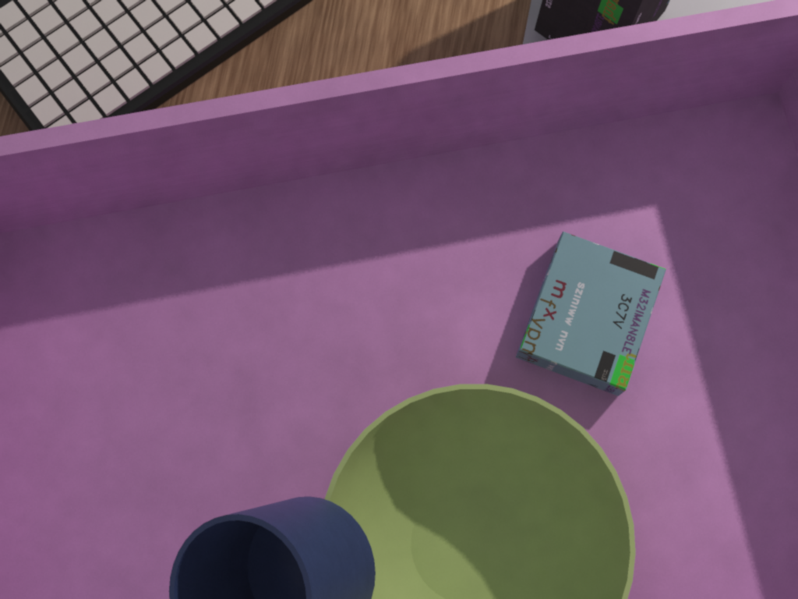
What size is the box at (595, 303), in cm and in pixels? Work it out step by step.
Real span ≈ 8.8 cm
Edge pixels: (569, 377), (615, 250)
Apparent span = √((615 - 569)² + (377 - 250)²) = 135 px
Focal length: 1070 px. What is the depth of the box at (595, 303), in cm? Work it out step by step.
Depth = focal length · real span / apparent span = 1070 · 8.8 / 135 = 69.7 cm
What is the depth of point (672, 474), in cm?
68.5
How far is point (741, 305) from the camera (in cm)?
71.4
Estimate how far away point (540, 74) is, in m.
0.647
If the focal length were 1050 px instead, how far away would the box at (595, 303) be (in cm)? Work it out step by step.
Depth = focal length · real span / apparent span = 1050 · 8.8 / 135 = 68.4 cm
